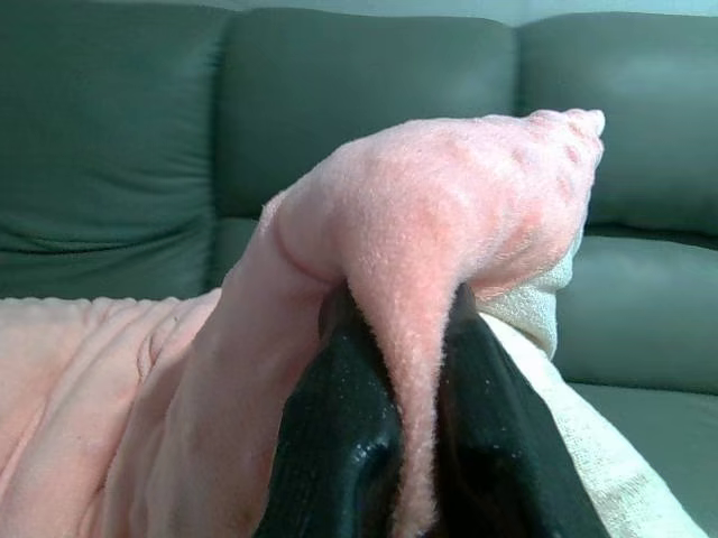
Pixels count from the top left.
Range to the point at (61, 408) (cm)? 17.9 cm
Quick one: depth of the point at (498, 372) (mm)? 62 mm
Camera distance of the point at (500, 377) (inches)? 2.4 in
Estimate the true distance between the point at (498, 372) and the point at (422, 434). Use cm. 1.3 cm
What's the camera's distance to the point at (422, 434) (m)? 0.061 m
